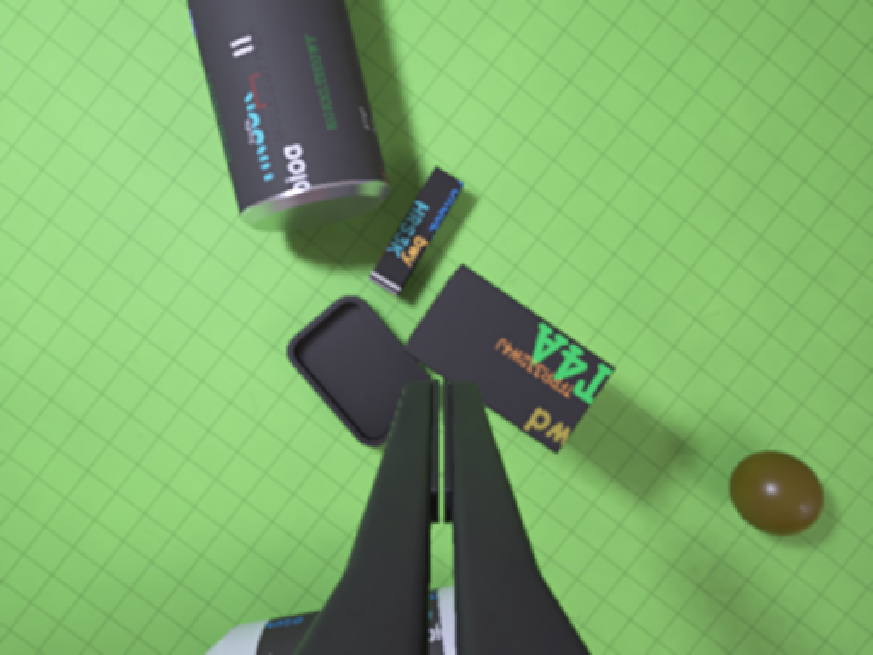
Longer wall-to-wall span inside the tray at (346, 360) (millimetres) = 62
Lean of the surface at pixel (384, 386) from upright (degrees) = 90
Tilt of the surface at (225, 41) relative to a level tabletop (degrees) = 28
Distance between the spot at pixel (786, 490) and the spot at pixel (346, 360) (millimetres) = 212
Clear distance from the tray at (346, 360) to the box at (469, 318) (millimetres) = 5
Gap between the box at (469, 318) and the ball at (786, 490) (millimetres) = 104
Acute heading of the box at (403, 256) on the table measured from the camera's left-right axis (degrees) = 59
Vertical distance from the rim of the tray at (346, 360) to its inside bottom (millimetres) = 8
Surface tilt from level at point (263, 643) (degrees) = 73
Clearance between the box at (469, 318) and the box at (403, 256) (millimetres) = 16
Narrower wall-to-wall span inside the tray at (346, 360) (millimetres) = 41
